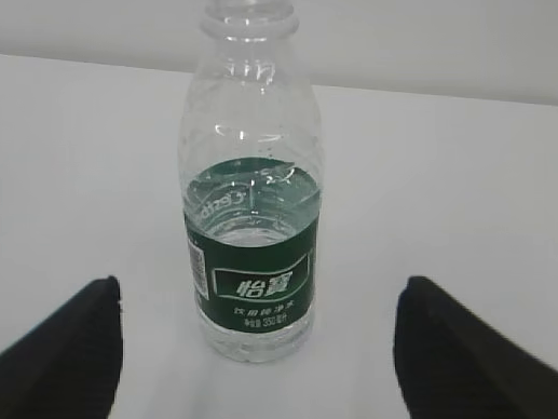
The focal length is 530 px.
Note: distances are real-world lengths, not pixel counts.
Distance (the spot at pixel 384,270, the spot at pixel 59,174): 0.227 m.
nearest to cam (the spot at pixel 384,270|the spot at pixel 231,281): The spot at pixel 231,281.
depth to the spot at pixel 172,106: 0.443 m.
camera depth of the spot at pixel 87,166: 0.370 m.
the spot at pixel 59,174 distance to camera: 0.362 m.
range the spot at pixel 78,193 to the spot at pixel 231,281: 0.180 m.
